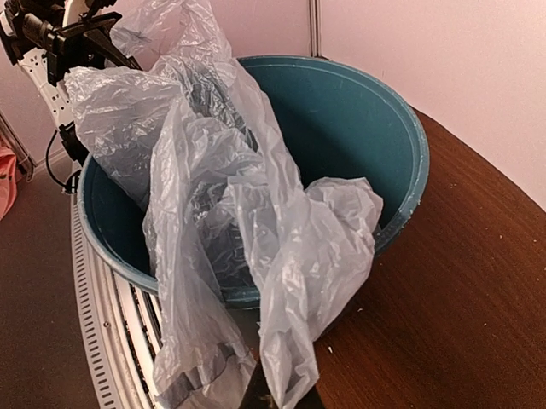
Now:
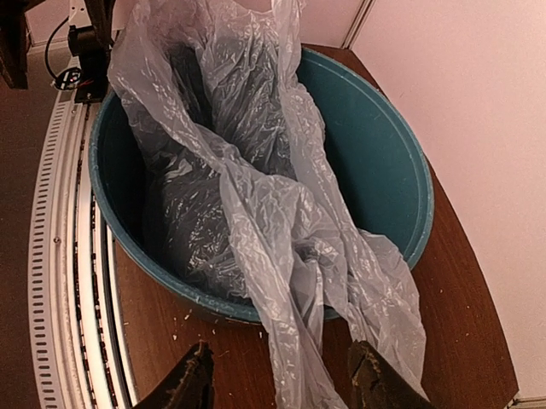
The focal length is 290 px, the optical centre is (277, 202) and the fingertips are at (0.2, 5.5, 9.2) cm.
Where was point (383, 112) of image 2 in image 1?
[343, 77]
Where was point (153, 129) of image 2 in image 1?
[130, 171]
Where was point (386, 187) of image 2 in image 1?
[379, 143]
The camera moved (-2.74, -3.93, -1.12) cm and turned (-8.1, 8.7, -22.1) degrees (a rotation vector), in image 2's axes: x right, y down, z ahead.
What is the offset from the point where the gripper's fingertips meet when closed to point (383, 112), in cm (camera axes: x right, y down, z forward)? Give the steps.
In image 1: (343, 77)
Lens distortion: noticeable, but triangulation still works here
Corrected for the turn = (343, 77) rotated by (8.1, -8.7, 22.1) degrees = (353, 59)
Parallax in y = 59 − 112 = -53 px
Pixels from centre = 59 − 202 = -143 px
Depth = (focal length × move down − pixels from centre × move ahead) / parallax = (290 × (-3.93) − (-143) × (-1.12)) / (-53) = (-1139.7 − 160.16) / (-53) = -1299.86 / (-53) = 24.5 cm
Right of the camera ≈ 9.7 cm
Down from the camera ≈ -8.2 cm
Offset = (right, down, depth) − fingertips = (9.7, -8.2, 24.5) − (0.2, 5.5, 9.2) = (9.5, -13.7, 15.3) cm
If I closed now, would that point be between the fingertips? no
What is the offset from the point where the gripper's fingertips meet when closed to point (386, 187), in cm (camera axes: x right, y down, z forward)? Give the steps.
In image 1: (379, 143)
Lens distortion: small
Corrected for the turn = (379, 143) rotated by (8.1, -8.7, 22.1) degrees = (357, 138)
Parallax in y = 138 − 187 = -49 px
Pixels from centre = 138 − 202 = -64 px
Depth = (focal length × move down − pixels from centre × move ahead) / parallax = (290 × (-3.93) − (-64) × (-1.12)) / (-49) = (-1139.7 − 71.68) / (-49) = -1211.38 / (-49) = 24.7 cm
Right of the camera ≈ 9.8 cm
Down from the camera ≈ -1.3 cm
Offset = (right, down, depth) − fingertips = (9.8, -1.3, 24.7) − (0.2, 5.5, 9.2) = (9.6, -6.8, 15.5) cm
If I closed now, would that point be between the fingertips? no
